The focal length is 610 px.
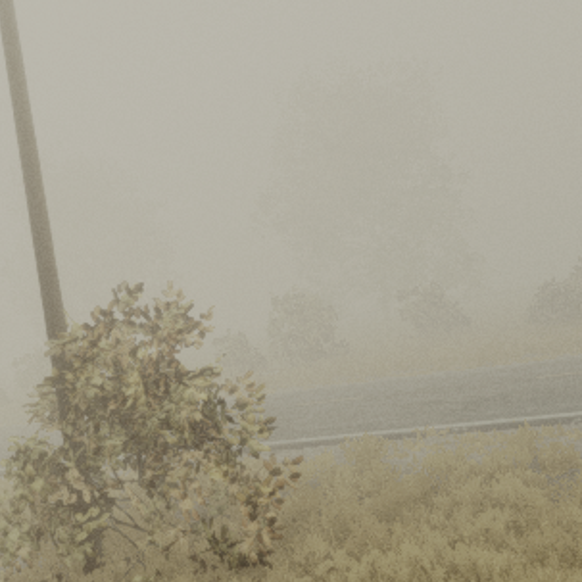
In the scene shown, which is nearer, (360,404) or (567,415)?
(567,415)

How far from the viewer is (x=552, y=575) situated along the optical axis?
21.3 feet

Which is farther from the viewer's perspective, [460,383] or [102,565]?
[460,383]

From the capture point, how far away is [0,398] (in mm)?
28854

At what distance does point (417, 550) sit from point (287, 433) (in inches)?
300

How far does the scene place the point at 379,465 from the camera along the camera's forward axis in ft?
31.7

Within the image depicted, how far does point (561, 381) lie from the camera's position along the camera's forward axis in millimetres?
15680

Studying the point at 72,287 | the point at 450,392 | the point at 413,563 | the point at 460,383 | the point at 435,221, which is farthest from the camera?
the point at 72,287

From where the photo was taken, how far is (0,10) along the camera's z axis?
24.9ft

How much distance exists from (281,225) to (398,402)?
1081 inches

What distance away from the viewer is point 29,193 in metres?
7.64

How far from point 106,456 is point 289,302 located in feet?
71.4

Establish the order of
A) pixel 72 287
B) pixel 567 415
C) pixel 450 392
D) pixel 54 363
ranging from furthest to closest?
pixel 72 287 → pixel 450 392 → pixel 567 415 → pixel 54 363

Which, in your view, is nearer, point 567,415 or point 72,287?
point 567,415

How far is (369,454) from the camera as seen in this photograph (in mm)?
11003

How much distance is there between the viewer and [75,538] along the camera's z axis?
24.1 feet

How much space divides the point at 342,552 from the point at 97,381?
3.38 meters

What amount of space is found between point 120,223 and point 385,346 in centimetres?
2793

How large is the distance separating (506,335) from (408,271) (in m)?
13.7
